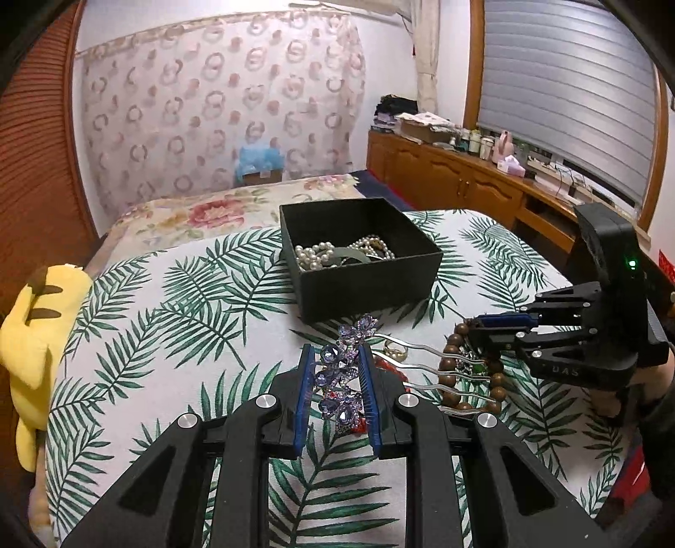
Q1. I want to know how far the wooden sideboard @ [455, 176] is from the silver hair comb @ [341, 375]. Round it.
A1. 161 cm

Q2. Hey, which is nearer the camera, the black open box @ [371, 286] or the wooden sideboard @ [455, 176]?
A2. the black open box

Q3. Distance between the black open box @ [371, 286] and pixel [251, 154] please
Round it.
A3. 198 cm

